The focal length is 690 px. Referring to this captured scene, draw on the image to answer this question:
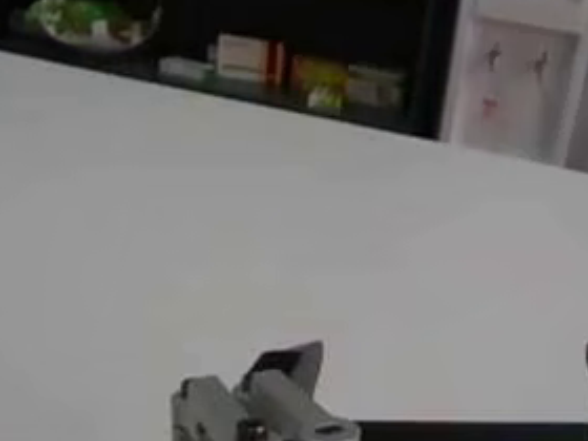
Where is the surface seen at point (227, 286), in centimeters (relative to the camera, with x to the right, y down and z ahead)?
(-3.5, 3.6, 39.5)

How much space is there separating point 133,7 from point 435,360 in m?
1.97

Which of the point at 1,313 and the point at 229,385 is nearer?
the point at 229,385

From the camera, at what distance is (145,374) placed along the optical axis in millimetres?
326

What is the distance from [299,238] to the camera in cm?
44.7

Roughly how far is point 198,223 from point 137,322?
0.355 feet

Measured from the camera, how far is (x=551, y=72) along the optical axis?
143.9 cm

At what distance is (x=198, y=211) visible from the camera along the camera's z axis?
0.48 m

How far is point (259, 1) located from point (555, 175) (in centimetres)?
152.6

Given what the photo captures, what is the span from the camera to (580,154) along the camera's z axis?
180.7 cm

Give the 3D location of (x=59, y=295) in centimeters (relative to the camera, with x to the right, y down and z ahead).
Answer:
(-11.7, 3.8, 38.0)

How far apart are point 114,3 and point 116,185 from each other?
1737 millimetres

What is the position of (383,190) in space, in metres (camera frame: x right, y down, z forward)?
(0.069, -0.023, 0.524)

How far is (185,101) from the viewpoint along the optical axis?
2.214ft

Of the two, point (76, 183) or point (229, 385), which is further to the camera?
point (76, 183)

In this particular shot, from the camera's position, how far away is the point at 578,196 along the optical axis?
0.54m

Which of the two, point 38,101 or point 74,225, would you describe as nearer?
point 74,225

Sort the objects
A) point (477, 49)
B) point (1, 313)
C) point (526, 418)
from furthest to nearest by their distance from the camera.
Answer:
point (477, 49) → point (1, 313) → point (526, 418)

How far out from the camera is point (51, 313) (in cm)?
36.5

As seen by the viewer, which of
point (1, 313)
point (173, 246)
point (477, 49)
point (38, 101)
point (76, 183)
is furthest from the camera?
point (477, 49)

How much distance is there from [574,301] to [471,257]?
73mm

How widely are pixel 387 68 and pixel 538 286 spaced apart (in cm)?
153.3

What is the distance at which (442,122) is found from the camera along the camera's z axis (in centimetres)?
155.7
